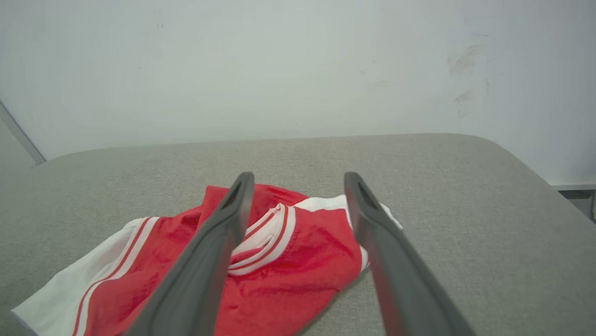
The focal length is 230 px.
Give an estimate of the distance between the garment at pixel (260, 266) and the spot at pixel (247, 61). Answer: The distance is about 51.8 centimeters.
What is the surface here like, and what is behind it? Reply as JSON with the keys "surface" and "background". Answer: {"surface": "flat, grey, finely speckled", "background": "plain pale wall with faint scuffs"}
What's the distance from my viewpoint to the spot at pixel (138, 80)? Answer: The depth is 62.9 centimeters.
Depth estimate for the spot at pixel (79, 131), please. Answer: 74.8 centimeters, roughly.
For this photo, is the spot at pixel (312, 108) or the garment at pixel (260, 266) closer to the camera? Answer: The garment at pixel (260, 266) sits closer.
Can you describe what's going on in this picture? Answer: A red and white garment lies crumpled on a grey surface in front of a pale wall. Two dark, blurry gripper fingers reach in from the bottom of the view. The wall has a few faint scuff marks toward the right.
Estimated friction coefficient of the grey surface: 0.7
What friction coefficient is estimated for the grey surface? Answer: It's estimated at 0.7.
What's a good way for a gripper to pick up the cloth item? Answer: Pinch a raised fold of the fabric and lift slowly so it doesn't slip out.
